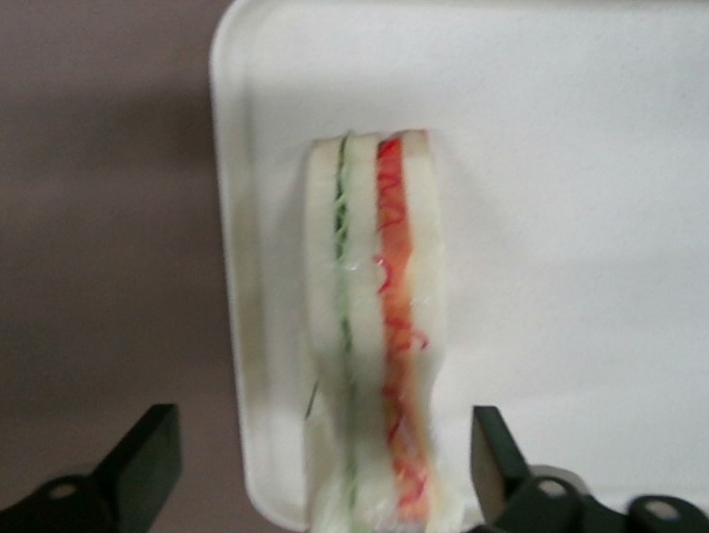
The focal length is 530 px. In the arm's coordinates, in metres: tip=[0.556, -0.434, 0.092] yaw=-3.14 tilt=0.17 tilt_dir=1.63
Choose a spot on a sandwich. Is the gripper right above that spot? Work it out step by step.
Sandwich: at (379, 337)
Going straight down, the gripper lands at: (330, 405)
Error right in the picture ≈ 0.016 m
Error up in the picture ≈ 0.022 m
Picture right, in the arm's axes = (cos(yaw), sin(yaw)) = (cos(-3.14), sin(-3.14)) = (-1.000, -0.002)
Picture up, in the arm's axes = (-sin(yaw), cos(yaw)) = (0.002, -1.000)
Move = error right × picture right + error up × picture up = 0.016 × (-1.000, -0.002) + 0.022 × (0.002, -1.000) = (-0.016, -0.022) m
New position = tip + move = (0.556, -0.434) + (-0.016, -0.022) = (0.540, -0.456) m
Length of the move = √((-0.016)² + (-0.022)²) = 0.027 m
Lined up (within 0.02 m)? 0.027 ≥ 0.02, so no
